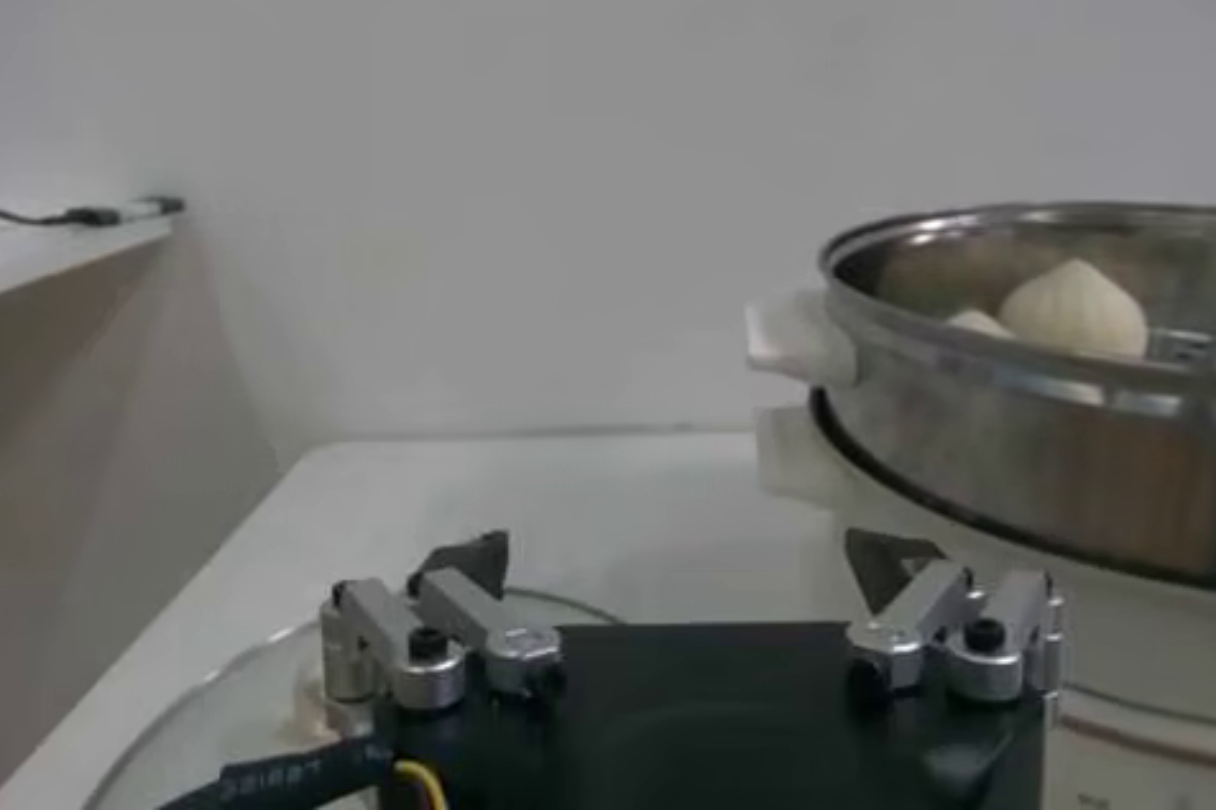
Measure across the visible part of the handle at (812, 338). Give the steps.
Actual size ~ 4.3 cm
Endpoints: (749, 338), (849, 338)
Size in the image = 849 - 749 = 100 px
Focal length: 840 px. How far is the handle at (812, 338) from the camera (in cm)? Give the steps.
Distance from the camera = focal length * actual size / size in the image = 840 * 4.3 / 100 = 36.1 cm
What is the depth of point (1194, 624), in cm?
27.1
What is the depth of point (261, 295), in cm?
72.4
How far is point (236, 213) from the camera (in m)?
0.70
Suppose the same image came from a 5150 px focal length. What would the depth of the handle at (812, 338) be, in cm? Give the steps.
Distance from the camera = focal length * actual size / size in the image = 5150 * 4.3 / 100 = 221.4 cm
